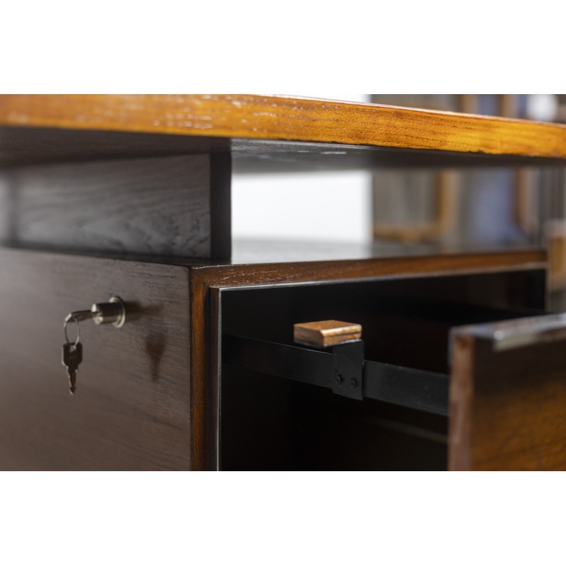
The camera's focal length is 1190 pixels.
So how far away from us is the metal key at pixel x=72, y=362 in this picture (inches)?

Close to 36.5 in.

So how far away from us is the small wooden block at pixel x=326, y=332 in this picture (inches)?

Close to 31.1 in.

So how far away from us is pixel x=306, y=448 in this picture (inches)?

Close to 42.8 in.

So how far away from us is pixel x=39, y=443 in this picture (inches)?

Close to 42.5 in.

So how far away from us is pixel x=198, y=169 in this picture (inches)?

Close to 38.1 in.

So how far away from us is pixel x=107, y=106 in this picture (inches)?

Close to 29.2 in.

